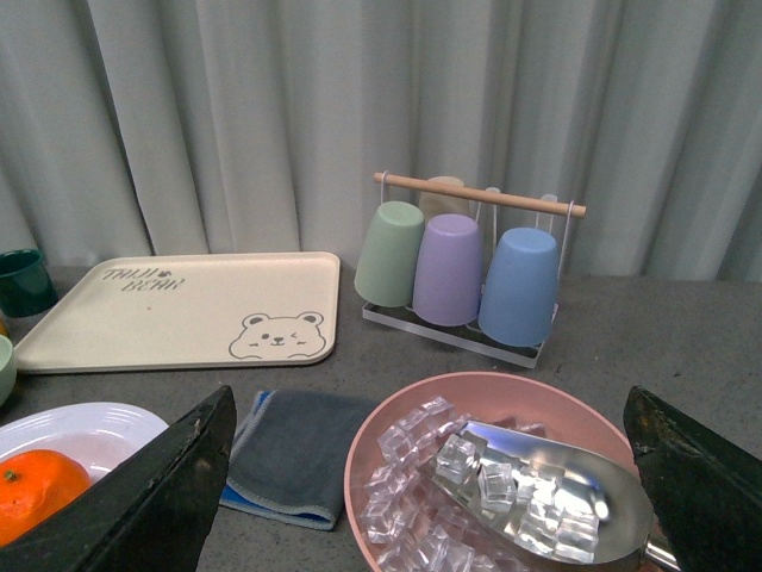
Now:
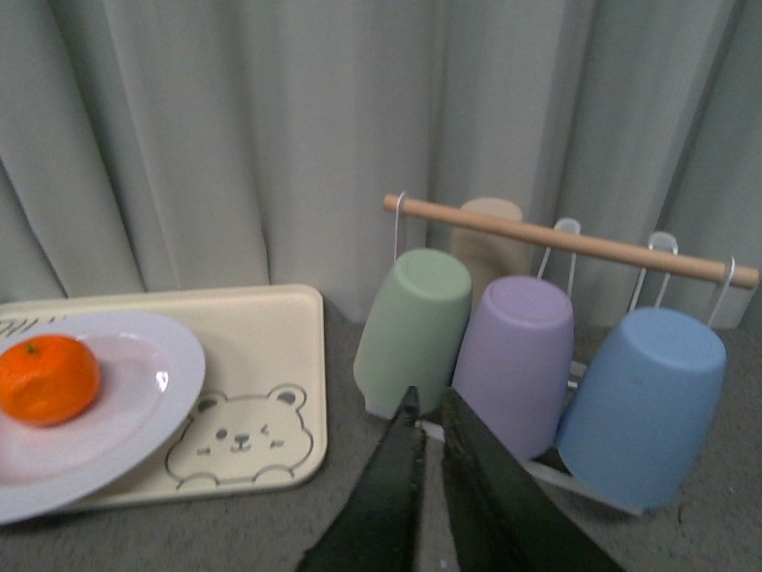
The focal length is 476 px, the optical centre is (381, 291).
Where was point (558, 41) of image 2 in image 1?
[486, 75]
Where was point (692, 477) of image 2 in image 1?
[574, 351]
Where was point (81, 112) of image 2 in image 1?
[178, 124]
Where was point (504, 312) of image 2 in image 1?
[437, 229]
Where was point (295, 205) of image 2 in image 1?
[317, 186]
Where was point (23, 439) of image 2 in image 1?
[143, 331]
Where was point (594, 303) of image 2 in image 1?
hidden
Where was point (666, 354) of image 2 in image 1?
[520, 245]
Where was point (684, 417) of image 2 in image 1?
[532, 280]
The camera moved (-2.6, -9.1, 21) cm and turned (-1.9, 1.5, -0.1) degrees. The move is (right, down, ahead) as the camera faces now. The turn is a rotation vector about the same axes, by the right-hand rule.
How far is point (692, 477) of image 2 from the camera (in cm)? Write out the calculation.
Match in image 1: (574, 351)
Lens distortion: small
With the camera's turn undone = (574, 351) rotated by (1.9, -1.5, 0.1) degrees = (559, 335)
Shift in y = 335 - 477 = -142 px
Pixels from centre = 335 - 291 = 44 px
Depth = (focal length * move down - pixels from centre * move ahead) / shift = (476 * (-9.1) - 44 * 21) / (-142) = (-4331.6 - 924) / (-142) = -5255.6 / (-142) = 37.0 cm
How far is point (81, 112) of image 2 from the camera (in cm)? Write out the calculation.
Match in image 1: (178, 124)
Lens distortion: small
With the camera's turn undone = (178, 124) rotated by (1.9, -1.5, 0.1) degrees = (161, 104)
Shift in x = 161 - 81 = 80 px
Pixels from centre = 161 - 381 = -220 px
Depth = (focal length * move right - pixels from centre * move ahead) / shift = (476 * (-2.6) - (-220) * 21) / 80 = (-1237.6 - (-4620)) / 80 = 3382.4 / 80 = 42.3 cm
